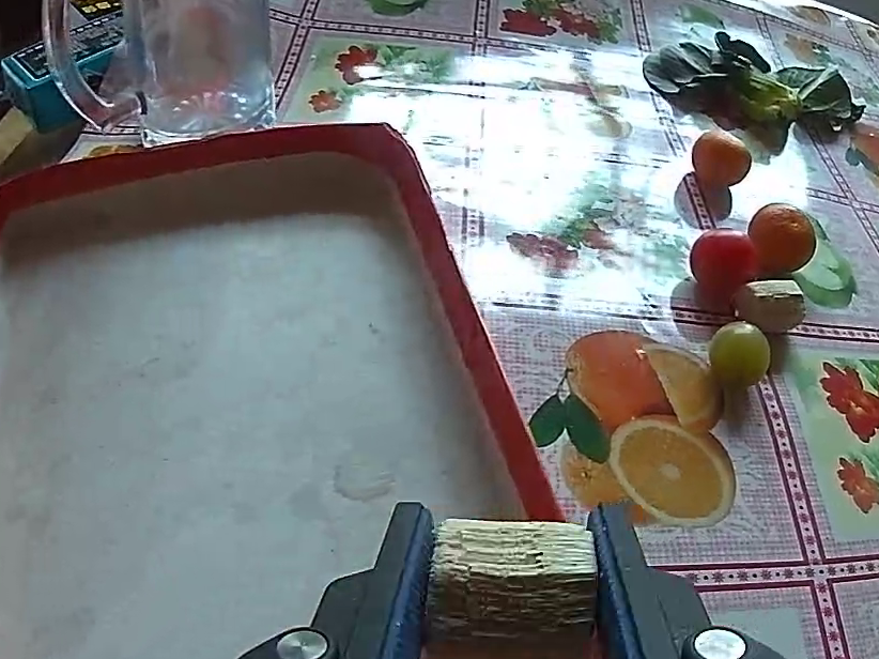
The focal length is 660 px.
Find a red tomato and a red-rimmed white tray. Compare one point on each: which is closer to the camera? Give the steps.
Red tomato: pixel (721, 260), depth ~ 28.3 cm
Red-rimmed white tray: pixel (193, 366), depth ~ 22.7 cm
Compare the depths: 22.7 < 28.3
Answer: red-rimmed white tray
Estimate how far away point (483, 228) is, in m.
0.307
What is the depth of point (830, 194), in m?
0.385
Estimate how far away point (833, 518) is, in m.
0.225
